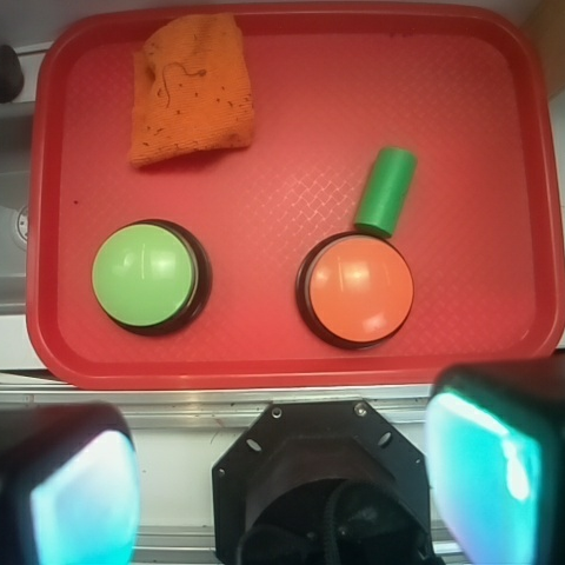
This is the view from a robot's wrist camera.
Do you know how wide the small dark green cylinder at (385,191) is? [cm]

3.0

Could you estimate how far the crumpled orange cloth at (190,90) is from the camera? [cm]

27.2

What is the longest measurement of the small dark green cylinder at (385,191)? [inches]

2.5

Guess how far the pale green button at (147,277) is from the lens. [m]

0.267

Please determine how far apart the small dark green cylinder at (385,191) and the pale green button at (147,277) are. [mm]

178

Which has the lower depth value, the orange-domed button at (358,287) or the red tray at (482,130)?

orange-domed button

